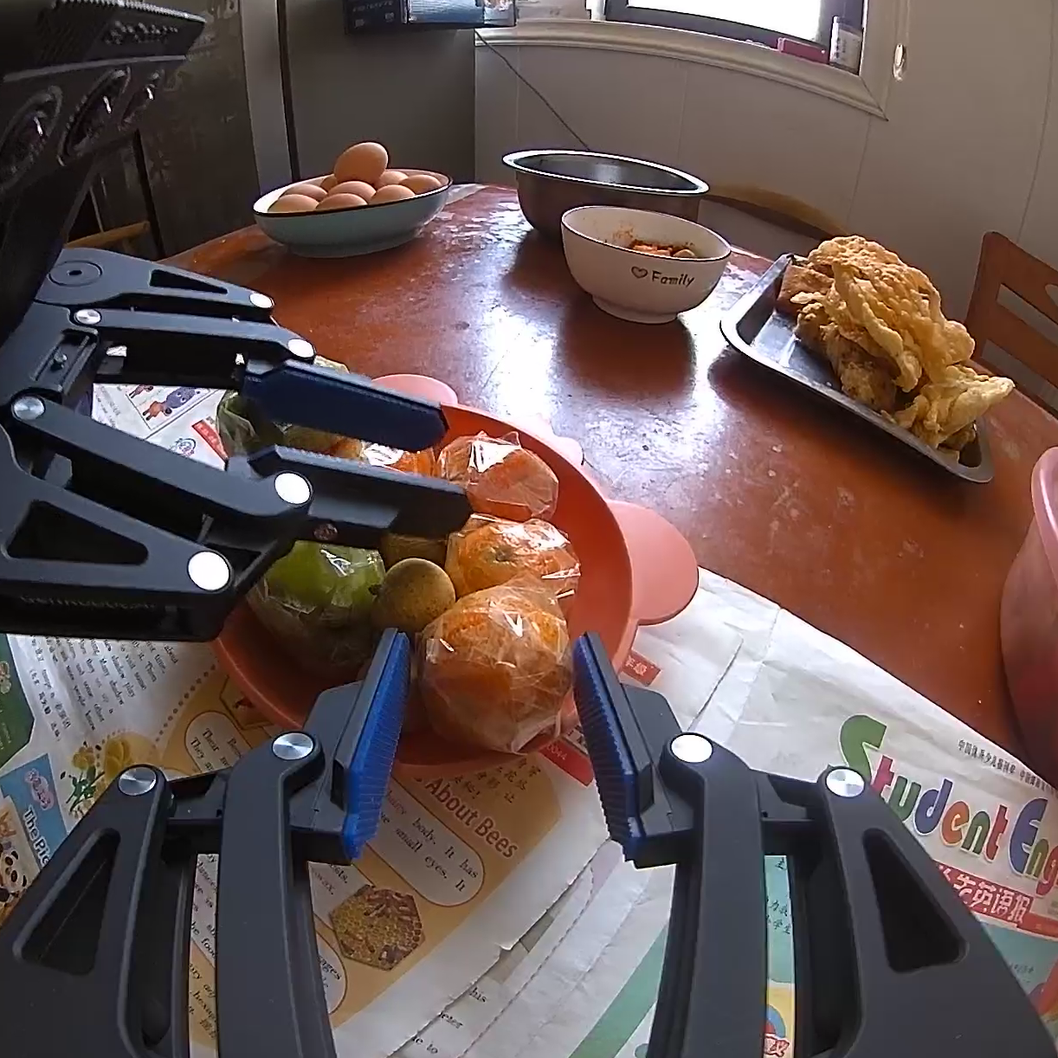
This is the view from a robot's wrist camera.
<question>Can you measure the orange plastic bowl seen at (637,564) to the plastic-wrapped orange seen at (493,661)?
A. 51mm
B. 72mm</question>
<answer>B</answer>
<question>If I drew a straight line from the white bowl seen at (633,286) to the newspaper seen at (801,704), how long would it be?
A. 1820mm
B. 247mm
C. 935mm
D. 481mm</question>
<answer>B</answer>
<question>whats closer to the camera the newspaper seen at (801,704) or the plastic-wrapped orange seen at (493,661)
A. the plastic-wrapped orange
B. the newspaper</question>
<answer>A</answer>
